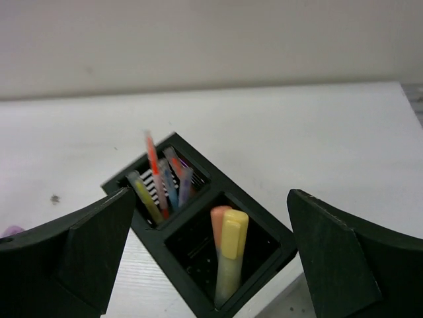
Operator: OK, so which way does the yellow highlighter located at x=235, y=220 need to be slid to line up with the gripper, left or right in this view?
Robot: left
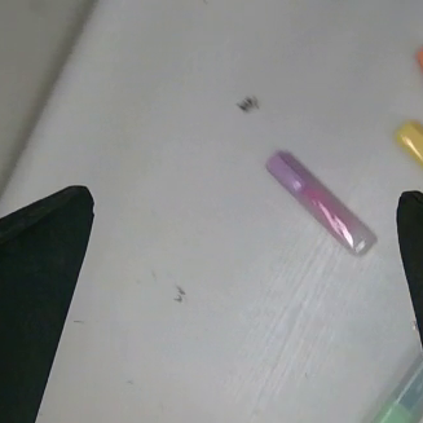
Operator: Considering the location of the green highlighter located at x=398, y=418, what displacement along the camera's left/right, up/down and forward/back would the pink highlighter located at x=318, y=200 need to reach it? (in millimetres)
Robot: 54 mm right, 158 mm down, 63 mm back
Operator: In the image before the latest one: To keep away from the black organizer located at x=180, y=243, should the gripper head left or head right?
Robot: right
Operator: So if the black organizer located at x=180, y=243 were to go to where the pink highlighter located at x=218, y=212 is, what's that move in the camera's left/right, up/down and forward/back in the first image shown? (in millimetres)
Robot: 39 mm right, 34 mm up, 10 mm back
